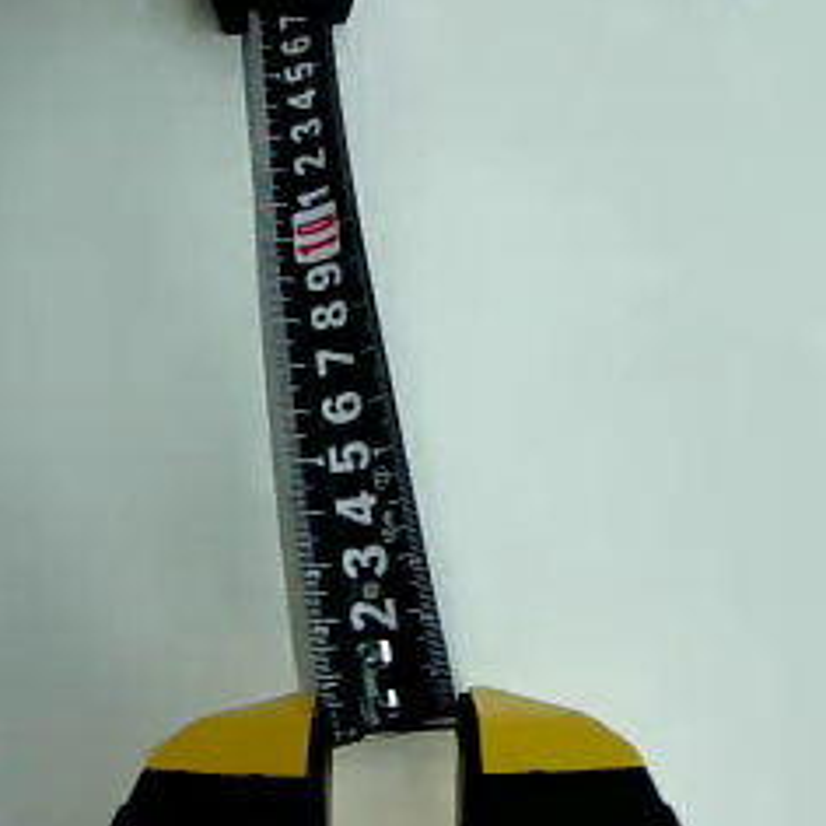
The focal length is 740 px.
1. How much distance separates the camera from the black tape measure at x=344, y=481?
~13.7 centimeters
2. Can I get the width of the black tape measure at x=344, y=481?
~2.3 centimeters
